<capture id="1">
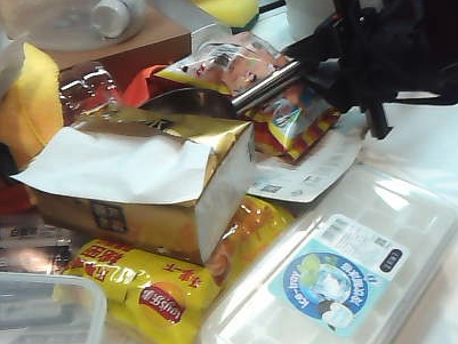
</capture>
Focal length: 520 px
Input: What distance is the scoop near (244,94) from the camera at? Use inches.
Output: Roughly 19.9 in.
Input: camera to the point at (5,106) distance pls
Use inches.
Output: Its depth is about 16.3 in.
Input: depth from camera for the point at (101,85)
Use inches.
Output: Estimated at 18.5 in.
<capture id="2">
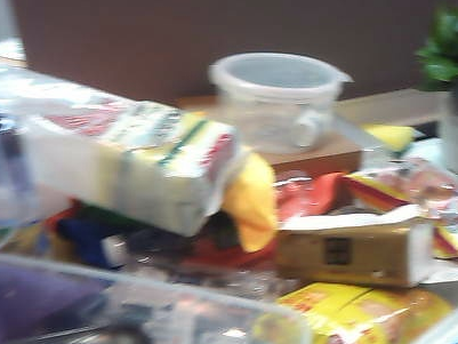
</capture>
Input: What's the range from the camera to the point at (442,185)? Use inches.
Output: Depth: 23.1 in.
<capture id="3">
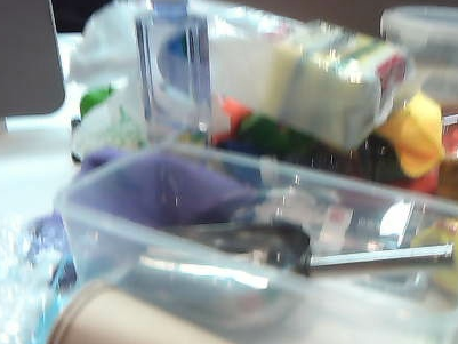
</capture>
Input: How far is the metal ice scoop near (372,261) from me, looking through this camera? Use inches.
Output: 13.7 in.
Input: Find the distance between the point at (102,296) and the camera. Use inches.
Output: Close to 12.6 in.
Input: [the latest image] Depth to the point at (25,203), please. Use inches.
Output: Approximately 22.8 in.
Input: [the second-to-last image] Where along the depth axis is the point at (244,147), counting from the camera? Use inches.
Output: Around 21.0 in.
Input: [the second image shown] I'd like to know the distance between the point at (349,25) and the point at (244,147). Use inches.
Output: About 17.3 in.
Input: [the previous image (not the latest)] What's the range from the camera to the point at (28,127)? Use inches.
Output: The point at (28,127) sits about 18.1 in away.
